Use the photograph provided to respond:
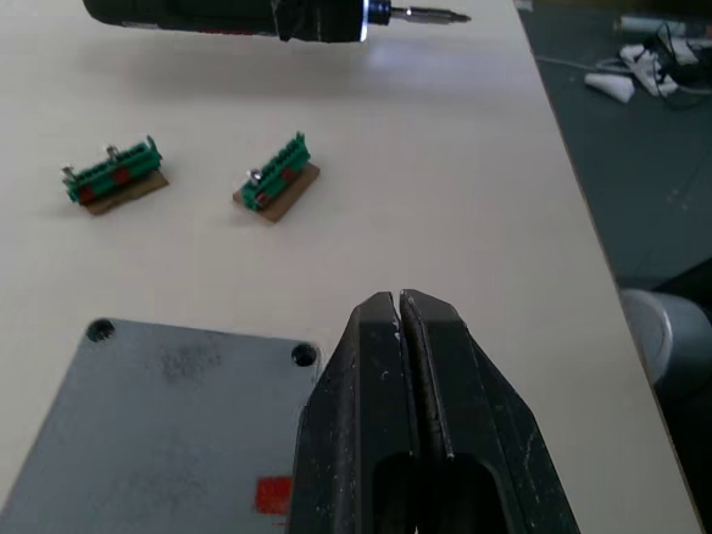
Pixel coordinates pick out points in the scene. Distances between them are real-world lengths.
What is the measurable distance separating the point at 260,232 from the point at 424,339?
0.18m

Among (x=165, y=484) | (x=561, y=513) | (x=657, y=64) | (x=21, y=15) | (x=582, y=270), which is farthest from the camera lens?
(x=657, y=64)

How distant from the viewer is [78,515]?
115 mm

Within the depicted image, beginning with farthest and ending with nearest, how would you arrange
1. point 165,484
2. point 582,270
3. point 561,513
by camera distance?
point 582,270
point 165,484
point 561,513

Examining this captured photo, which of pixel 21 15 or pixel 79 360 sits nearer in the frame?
pixel 79 360

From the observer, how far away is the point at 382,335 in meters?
0.07

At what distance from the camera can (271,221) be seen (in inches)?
9.56

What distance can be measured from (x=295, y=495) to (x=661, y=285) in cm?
44.6

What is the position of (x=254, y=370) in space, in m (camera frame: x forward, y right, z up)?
(0.139, -0.030, -0.030)

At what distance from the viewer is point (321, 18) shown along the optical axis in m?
0.27

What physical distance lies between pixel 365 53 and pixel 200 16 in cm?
10.9

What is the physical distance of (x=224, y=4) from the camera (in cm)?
26.7

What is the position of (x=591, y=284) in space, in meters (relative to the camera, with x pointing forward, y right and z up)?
(0.231, 0.114, -0.009)

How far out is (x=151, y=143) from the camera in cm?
24.5

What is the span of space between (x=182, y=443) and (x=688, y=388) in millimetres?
348

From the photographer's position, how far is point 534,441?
62 millimetres

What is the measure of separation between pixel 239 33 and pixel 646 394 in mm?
283

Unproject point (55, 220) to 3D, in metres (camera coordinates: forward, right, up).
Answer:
(0.236, -0.151, 0.024)

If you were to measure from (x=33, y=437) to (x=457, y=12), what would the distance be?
37.4 cm

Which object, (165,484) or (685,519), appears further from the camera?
(685,519)

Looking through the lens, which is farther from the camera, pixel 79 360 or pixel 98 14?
pixel 98 14

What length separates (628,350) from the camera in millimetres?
212

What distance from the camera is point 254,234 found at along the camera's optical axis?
0.782 feet
